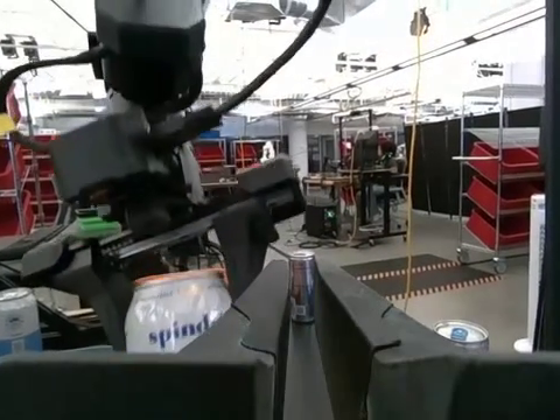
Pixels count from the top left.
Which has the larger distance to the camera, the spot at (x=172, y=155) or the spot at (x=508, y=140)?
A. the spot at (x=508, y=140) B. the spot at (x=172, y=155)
A.
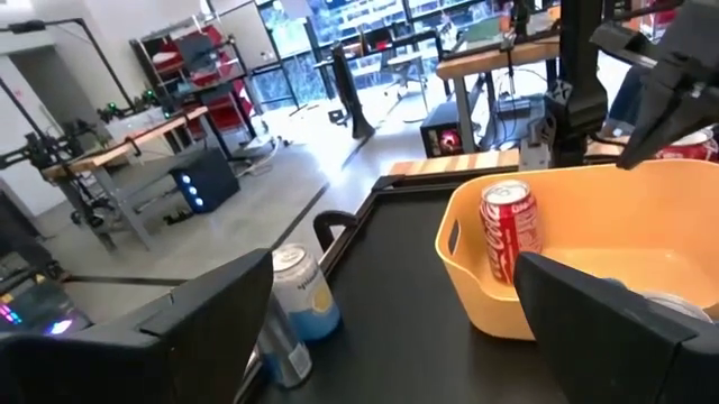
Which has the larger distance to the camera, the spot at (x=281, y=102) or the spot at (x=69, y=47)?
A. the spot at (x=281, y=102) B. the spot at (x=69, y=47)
A.
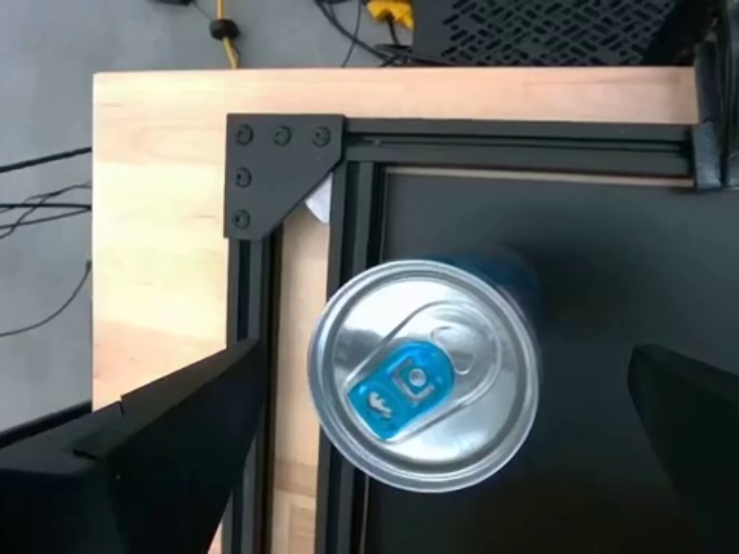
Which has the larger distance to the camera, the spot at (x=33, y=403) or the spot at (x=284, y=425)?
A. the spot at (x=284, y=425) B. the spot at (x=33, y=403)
B.
